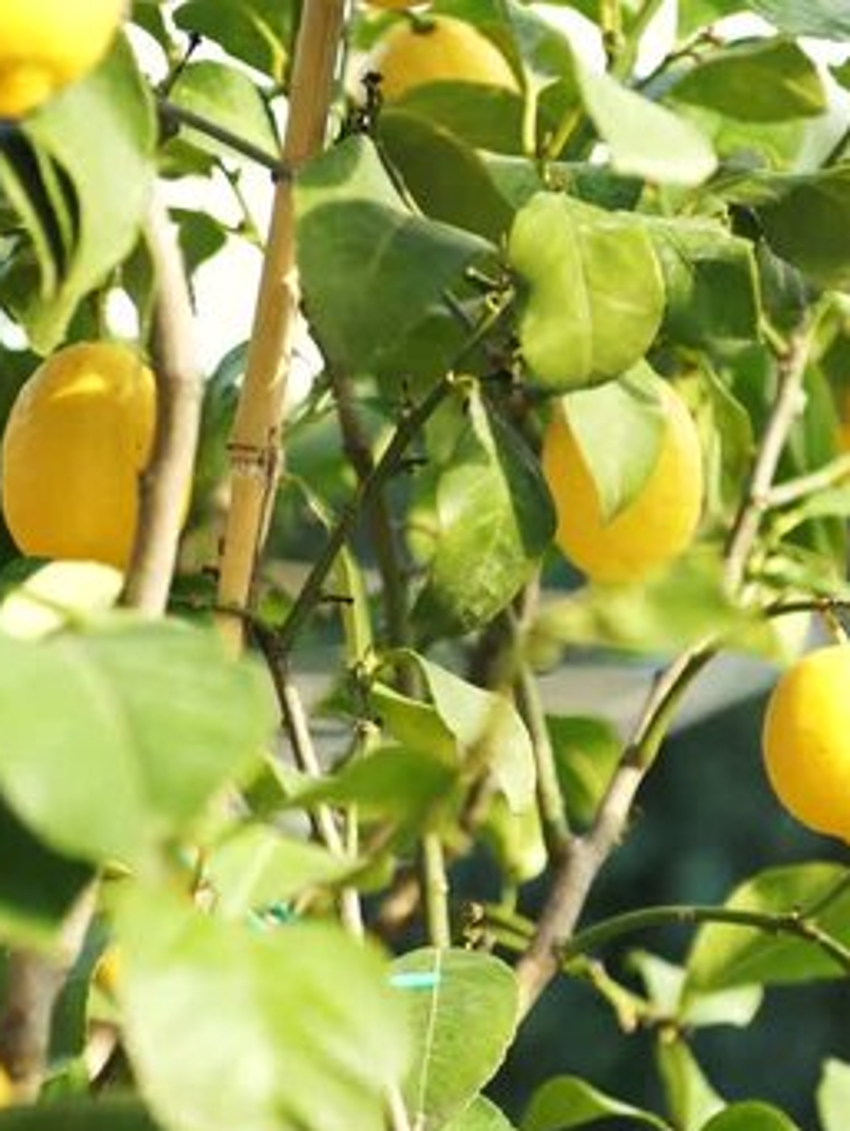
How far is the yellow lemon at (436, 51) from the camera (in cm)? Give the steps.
Edge pixels: (373, 70), (510, 65)
Actual size: about 4.5 cm
Size in the image = sqrt((510 - 373)^2 + (70 - 65)^2) = 137 px
Focal length: about 6470 px
Distance = focal length * actual size / size in the image = 6470 * 4.5 / 137 = 212.5 cm
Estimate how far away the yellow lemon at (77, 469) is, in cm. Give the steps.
Edge pixels: (96, 340), (56, 561)
Actual size: about 6.9 cm
Size in the image = sqrt((96 - 56)^2 + (561 - 340)^2) = 225 px
Distance = focal length * actual size / size in the image = 6470 * 6.9 / 225 = 198.4 cm
